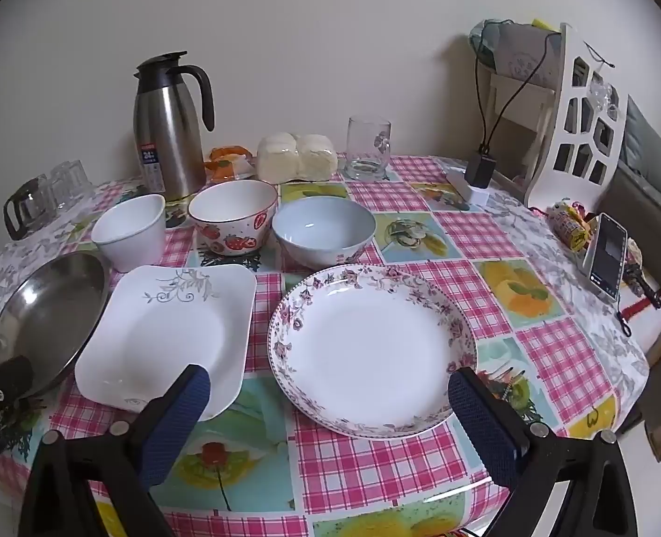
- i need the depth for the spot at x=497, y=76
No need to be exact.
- The spot at x=497, y=76 lies at roughly 54 cm from the camera.
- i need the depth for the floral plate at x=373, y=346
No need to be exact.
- The floral plate at x=373, y=346 lies at roughly 25 cm from the camera.
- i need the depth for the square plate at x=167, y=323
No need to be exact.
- The square plate at x=167, y=323 lies at roughly 25 cm from the camera.
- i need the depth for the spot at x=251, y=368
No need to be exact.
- The spot at x=251, y=368 lies at roughly 23 cm from the camera.
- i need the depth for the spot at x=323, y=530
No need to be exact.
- The spot at x=323, y=530 lies at roughly 13 cm from the camera.
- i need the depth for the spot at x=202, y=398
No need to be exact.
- The spot at x=202, y=398 lies at roughly 9 cm from the camera.
